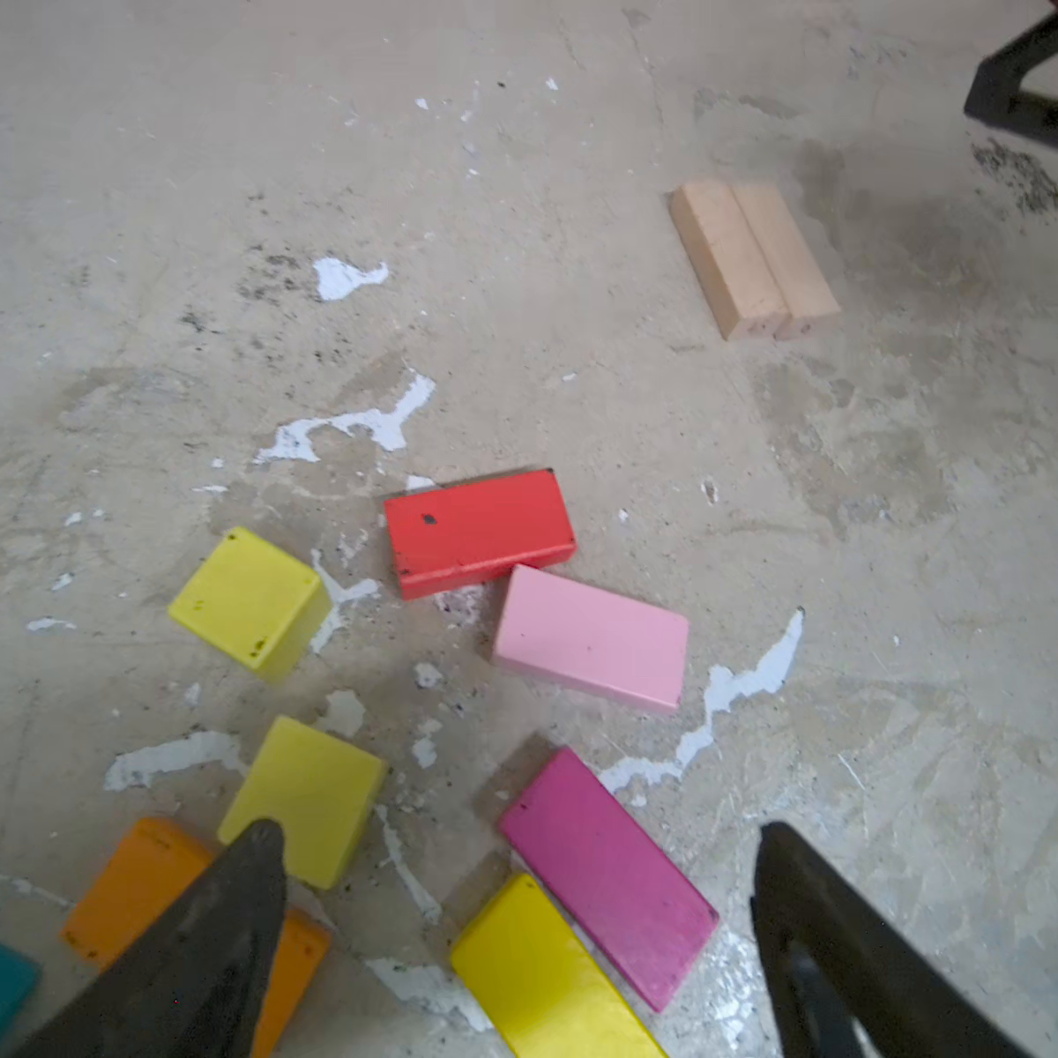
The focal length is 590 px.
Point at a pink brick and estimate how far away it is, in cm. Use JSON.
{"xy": [591, 637], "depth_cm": 19.0}
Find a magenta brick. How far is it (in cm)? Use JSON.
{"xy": [607, 871], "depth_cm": 16.7}
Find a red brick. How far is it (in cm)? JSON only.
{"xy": [477, 530], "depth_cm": 19.7}
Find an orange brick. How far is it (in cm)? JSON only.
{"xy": [132, 890], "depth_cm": 14.7}
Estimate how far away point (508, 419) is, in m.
0.232
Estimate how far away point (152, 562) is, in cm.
19.2
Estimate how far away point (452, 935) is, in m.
0.168
